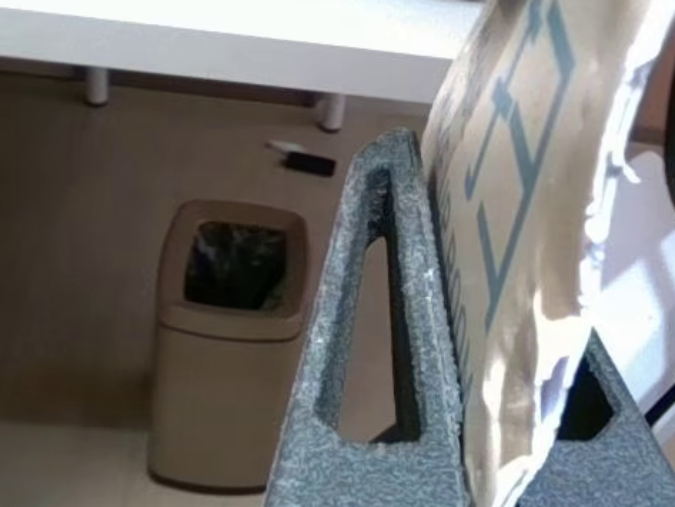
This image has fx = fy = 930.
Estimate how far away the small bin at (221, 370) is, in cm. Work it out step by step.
True size ~ 34.8 cm
Endpoints: (204, 490), (245, 205)
Size in the image = sqrt((245 - 204)**2 + (490 - 205)**2) = 288 px
Depth = focal length * true size / size in the image = 930 * 34.8 / 288 = 112.4 cm
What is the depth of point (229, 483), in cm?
112.5
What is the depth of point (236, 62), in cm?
55.6
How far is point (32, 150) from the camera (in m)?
1.614
